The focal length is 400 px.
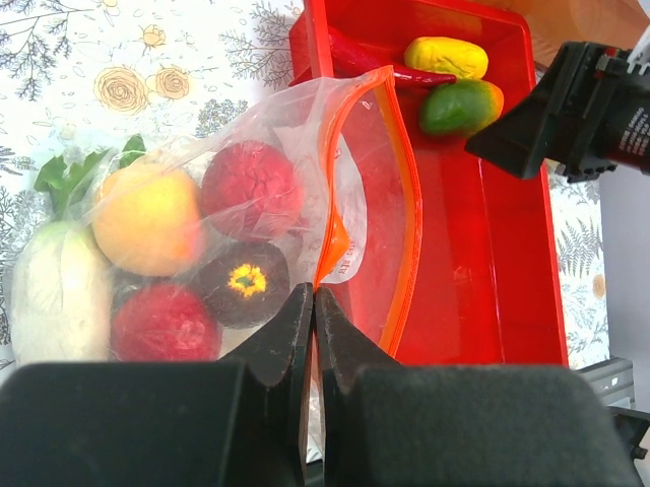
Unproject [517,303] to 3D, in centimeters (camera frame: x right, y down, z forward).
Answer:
(24.7, 7.0, 48.8)

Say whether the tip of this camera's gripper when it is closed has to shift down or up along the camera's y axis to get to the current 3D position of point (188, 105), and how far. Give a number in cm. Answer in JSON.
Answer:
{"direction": "up", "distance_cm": 13.8}

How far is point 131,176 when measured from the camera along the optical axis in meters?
0.270

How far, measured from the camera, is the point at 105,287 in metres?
0.259

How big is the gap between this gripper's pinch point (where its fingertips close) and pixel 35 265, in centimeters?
20.9

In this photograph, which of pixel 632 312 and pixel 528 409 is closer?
pixel 528 409

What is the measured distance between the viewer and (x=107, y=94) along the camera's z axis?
30.4 centimetres

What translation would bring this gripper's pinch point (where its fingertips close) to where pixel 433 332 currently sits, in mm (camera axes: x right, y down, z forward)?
(134, 79, 306)

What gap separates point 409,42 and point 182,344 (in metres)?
0.387

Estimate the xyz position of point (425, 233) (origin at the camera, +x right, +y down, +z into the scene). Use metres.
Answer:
(0.123, -0.015, 0.455)

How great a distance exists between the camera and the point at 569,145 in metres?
0.300

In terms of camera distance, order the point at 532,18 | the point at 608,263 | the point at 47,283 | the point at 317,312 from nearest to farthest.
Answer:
the point at 317,312, the point at 47,283, the point at 532,18, the point at 608,263

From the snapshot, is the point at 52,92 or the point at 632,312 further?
the point at 632,312

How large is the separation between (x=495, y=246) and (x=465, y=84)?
0.203m

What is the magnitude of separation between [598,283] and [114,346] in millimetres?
719

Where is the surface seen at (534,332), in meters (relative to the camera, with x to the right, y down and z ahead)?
(0.262, 0.102, 0.475)

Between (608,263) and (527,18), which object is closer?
(527,18)

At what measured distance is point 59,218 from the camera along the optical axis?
0.915ft

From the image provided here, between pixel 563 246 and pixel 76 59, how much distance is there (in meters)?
0.654

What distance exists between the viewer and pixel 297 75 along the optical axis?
0.369 metres

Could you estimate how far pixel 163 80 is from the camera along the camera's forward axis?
0.325 metres

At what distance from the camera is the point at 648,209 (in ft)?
2.122

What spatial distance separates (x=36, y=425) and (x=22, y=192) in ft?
1.024

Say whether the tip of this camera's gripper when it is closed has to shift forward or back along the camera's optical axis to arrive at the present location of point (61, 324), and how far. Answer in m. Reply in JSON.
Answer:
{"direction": "forward", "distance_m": 0.096}

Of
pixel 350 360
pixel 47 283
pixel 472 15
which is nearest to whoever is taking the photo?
pixel 350 360

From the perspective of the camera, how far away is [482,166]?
1.661ft

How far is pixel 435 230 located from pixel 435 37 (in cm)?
21.1
